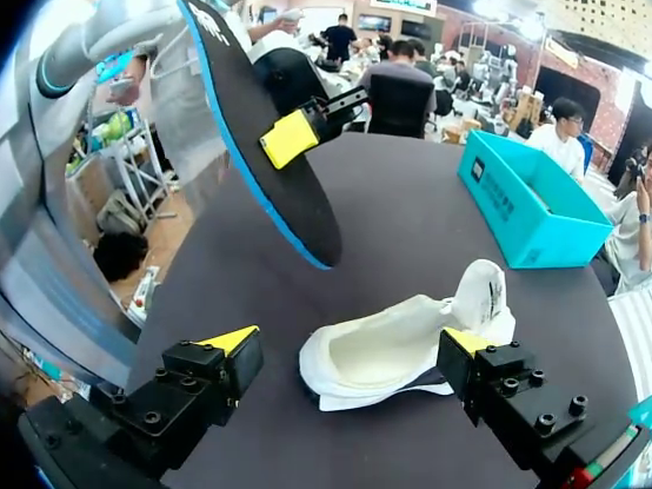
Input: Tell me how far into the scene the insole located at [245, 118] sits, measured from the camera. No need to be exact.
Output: 0.12m
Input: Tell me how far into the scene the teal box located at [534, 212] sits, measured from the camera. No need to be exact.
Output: 0.31m
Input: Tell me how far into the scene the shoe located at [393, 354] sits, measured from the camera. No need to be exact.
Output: 0.25m
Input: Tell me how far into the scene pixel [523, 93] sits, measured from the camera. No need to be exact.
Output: 2.99m
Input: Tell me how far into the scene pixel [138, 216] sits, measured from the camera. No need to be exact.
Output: 1.48m
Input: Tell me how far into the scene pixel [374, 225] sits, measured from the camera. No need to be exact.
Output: 0.47m
